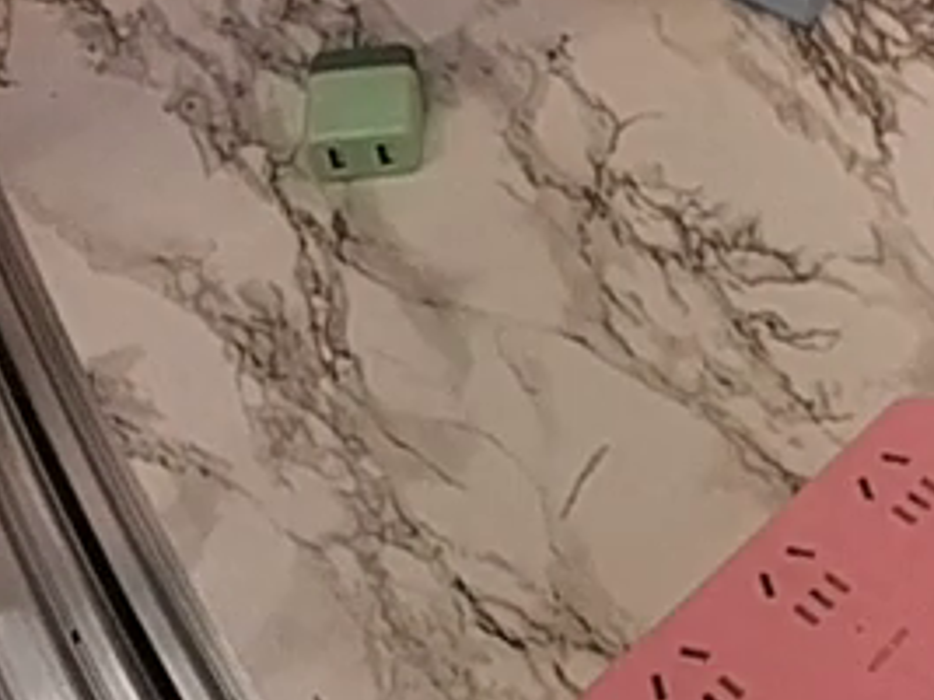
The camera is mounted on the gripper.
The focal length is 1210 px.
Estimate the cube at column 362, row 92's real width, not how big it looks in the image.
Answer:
0.044 m
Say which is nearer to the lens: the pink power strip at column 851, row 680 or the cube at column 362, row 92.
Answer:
The pink power strip
